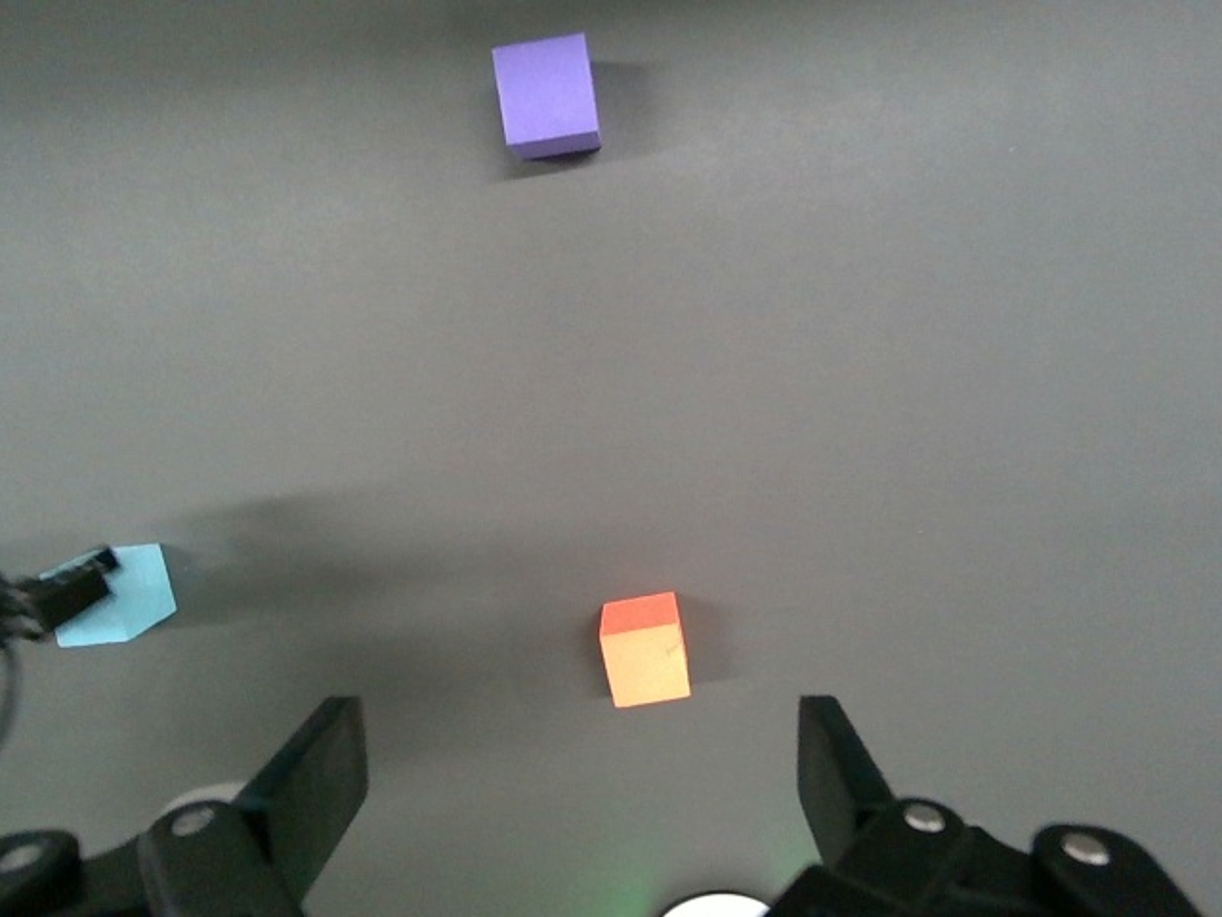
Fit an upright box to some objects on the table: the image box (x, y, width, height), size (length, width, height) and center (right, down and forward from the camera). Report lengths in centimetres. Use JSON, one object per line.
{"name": "orange cube", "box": [600, 592, 91, 117], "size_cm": [7.3, 6.3, 5.6], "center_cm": [2.8, 14.9, 59.6]}

